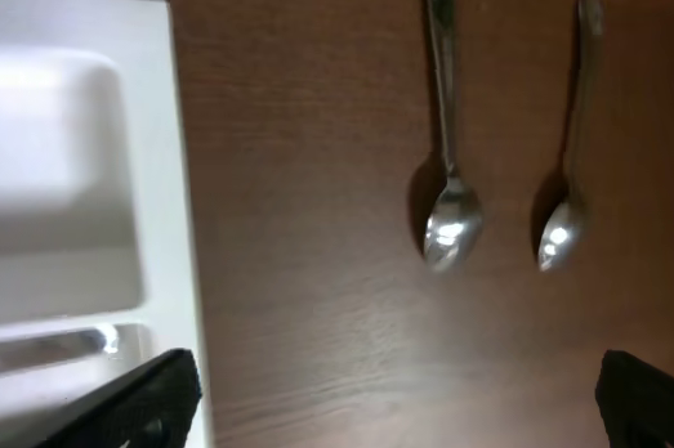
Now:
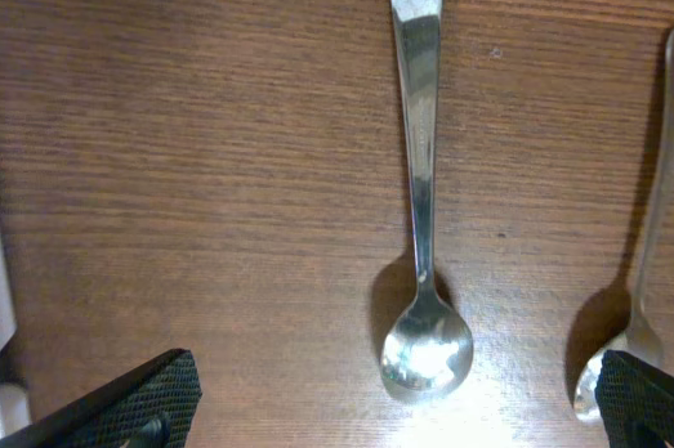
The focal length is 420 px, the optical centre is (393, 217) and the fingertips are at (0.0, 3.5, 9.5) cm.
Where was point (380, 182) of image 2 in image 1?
[415, 102]
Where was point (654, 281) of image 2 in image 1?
[578, 165]
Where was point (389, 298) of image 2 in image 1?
[422, 190]
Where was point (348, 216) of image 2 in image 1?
[394, 130]
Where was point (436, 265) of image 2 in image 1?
[452, 164]
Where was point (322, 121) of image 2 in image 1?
[375, 58]
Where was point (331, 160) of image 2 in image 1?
[382, 87]
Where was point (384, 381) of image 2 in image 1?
[423, 256]
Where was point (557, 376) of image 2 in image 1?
[526, 240]
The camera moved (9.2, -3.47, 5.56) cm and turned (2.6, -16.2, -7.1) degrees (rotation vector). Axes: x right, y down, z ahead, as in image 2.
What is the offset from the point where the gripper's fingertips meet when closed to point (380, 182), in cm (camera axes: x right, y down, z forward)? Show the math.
In image 1: (415, 102)
Lens distortion: small
With the camera's turn undone = (415, 102) rotated by (-2.6, 16.2, 7.1) degrees = (552, 127)
Shift in x = 552 - 380 = 172 px
Pixels from centre = 552 - 393 = 159 px
Depth = (focal length * move right - pixels from centre * move ahead) / shift = (420 * 9.2 - 159 * 5.56) / 172 = (3864 - 884.04) / 172 = 2979.96 / 172 = 17.3 cm
Right of the camera = (x - centre x) * depth / focal length = (380 - 393) * 17.3 / 420 = -0.5 cm
Down from the camera = (y - centre y) * depth / focal length = (182 - 217) * 17.3 / 420 = -1.4 cm
Offset = (right, down, depth) - fingertips = (-0.5, -1.4, 17.3) - (0.0, 3.5, 9.5) = (-0.5, -4.9, 7.8) cm
Between the fingers? no
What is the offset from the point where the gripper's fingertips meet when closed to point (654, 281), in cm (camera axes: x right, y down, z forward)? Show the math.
In image 1: (578, 165)
Lens distortion: small
With the camera's turn undone = (578, 165) rotated by (-2.6, 16.2, 7.1) degrees = (749, 212)
Shift in x = 749 - 654 = 95 px
Pixels from centre = 749 - 393 = 356 px
Depth = (focal length * move right - pixels from centre * move ahead) / shift = (420 * 9.2 - 356 * 5.56) / 95 = (3864 - 1979.36) / 95 = 1884.64 / 95 = 19.8 cm
Right of the camera = (x - centre x) * depth / focal length = (654 - 393) * 19.8 / 420 = 12.3 cm
Down from the camera = (y - centre y) * depth / focal length = (281 - 217) * 19.8 / 420 = 3.0 cm
Offset = (right, down, depth) - fingertips = (12.3, 3.0, 19.8) - (0.0, 3.5, 9.5) = (12.3, -0.5, 10.3) cm
Between the fingers? no
